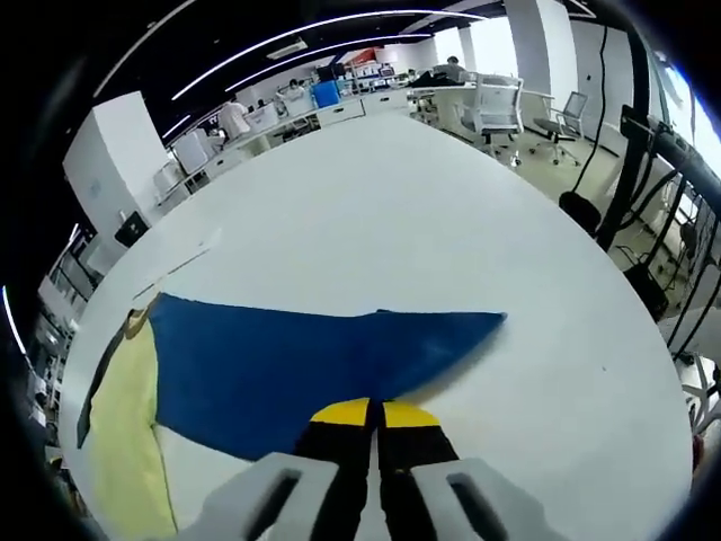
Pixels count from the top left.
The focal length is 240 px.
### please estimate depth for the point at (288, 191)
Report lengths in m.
Its depth is about 0.363 m.

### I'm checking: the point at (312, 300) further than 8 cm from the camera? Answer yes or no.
Yes

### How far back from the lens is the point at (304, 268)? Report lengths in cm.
Close to 21.9 cm.

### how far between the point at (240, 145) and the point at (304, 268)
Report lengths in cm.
Looks like 219.6 cm.

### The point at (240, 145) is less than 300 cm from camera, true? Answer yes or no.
Yes

